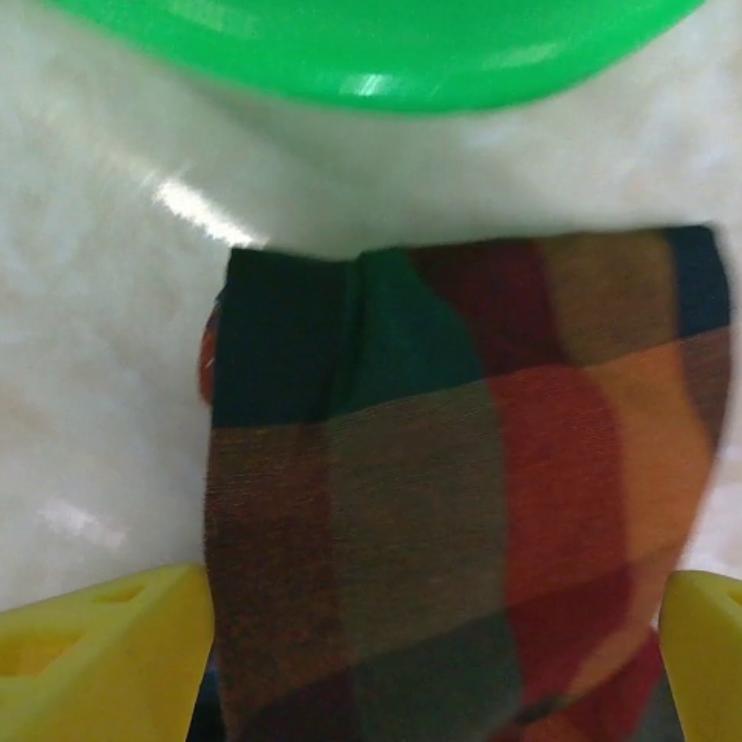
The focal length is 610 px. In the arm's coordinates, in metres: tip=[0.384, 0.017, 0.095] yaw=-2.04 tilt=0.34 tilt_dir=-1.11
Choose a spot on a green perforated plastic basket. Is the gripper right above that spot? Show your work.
Green perforated plastic basket: at (388, 54)
Spot straight below the gripper: (408, 525)
Error right in the image ≈ -0.010 m
Error up in the image ≈ 0.072 m
Image right, in the arm's axes = (cos(yaw), sin(yaw)) = (cos(-2.04), sin(-2.04)) = (-0.452, -0.892)
Image up, in the arm's axes = (-sin(yaw), cos(yaw)) = (0.892, -0.452)
Move = error right × image right + error up × image up = -0.010 × (-0.452, -0.892) + 0.072 × (0.892, -0.452) = (0.069, -0.024) m
New position = tip + move = (0.384, 0.017) + (0.069, -0.024) = (0.453, -0.007) m
Length of the move = √(0.069² + (-0.024)²) = 0.073 m
Lined up (within 0.02 m)? 0.073 ≥ 0.02, so no
